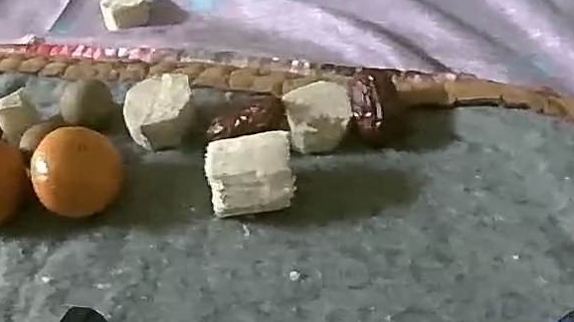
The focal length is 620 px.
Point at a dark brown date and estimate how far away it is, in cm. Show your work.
Pixel: (262, 113)
Edges: (208, 125), (283, 111)
Size in the image = sqrt((283 - 208)**2 + (125 - 111)**2) = 76 px
Real size ~ 2.9 cm
Distance = focal length * real size / size in the image = 620 * 2.9 / 76 = 23.7 cm
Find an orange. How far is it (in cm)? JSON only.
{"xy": [74, 167], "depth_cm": 19.8}
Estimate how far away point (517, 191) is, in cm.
20.2
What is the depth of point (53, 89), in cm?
26.2
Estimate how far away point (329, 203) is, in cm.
20.8
